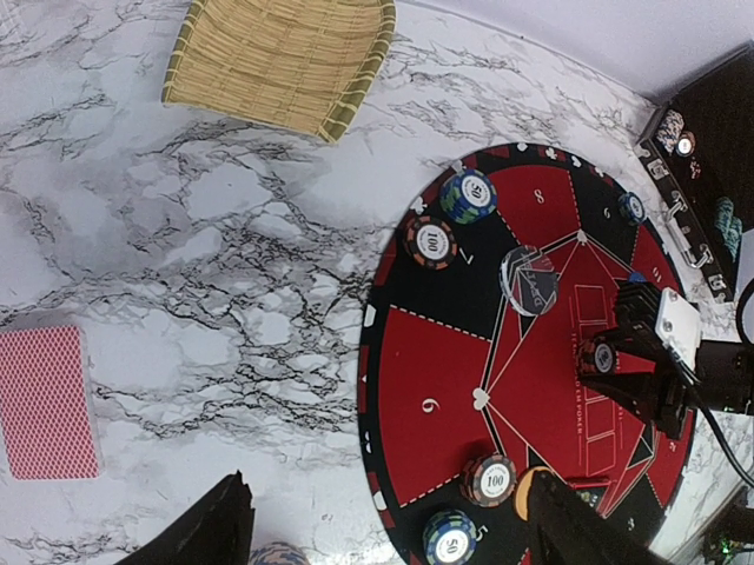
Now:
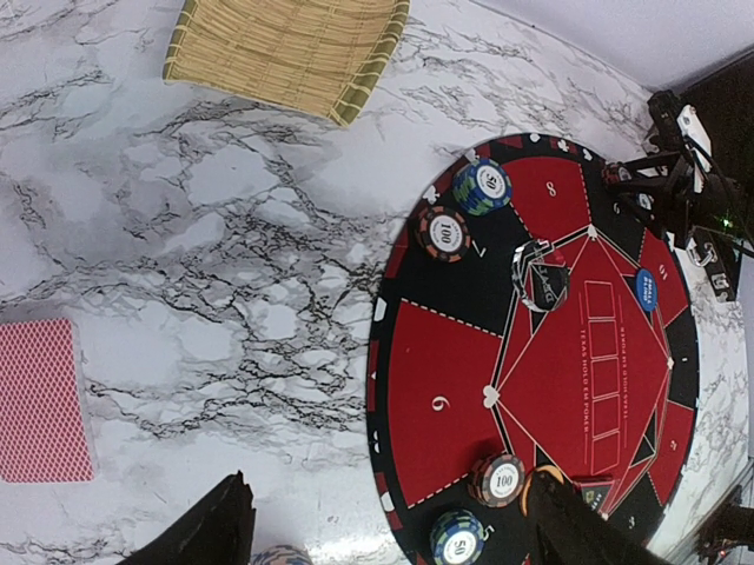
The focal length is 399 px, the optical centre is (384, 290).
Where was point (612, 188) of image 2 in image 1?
[601, 194]
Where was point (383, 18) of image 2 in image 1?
[370, 37]
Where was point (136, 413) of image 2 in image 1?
[139, 414]
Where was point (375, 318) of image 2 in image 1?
[365, 324]
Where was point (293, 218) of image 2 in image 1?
[286, 230]
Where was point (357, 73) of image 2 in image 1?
[344, 91]
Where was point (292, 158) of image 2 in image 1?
[285, 174]
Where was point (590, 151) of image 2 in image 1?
[579, 158]
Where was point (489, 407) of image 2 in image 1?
[479, 409]
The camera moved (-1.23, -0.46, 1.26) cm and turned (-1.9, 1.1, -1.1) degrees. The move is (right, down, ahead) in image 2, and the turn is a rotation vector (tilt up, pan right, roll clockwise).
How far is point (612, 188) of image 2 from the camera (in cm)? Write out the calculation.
Match in image 1: (601, 194)
Lens distortion: too large to triangulate
Depth ~ 37.7 cm
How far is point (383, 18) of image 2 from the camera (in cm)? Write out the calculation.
Match in image 1: (370, 37)
Lens distortion: too large to triangulate
Depth ~ 27.2 cm
